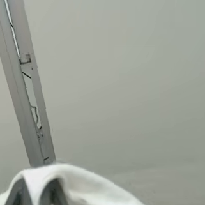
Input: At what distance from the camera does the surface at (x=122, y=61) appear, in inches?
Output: 26.3 in
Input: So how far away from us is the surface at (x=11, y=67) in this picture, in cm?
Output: 64.7 cm
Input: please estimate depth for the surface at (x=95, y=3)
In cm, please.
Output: 62.6 cm
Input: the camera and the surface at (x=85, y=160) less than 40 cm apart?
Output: no
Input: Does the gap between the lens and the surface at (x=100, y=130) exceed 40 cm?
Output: yes
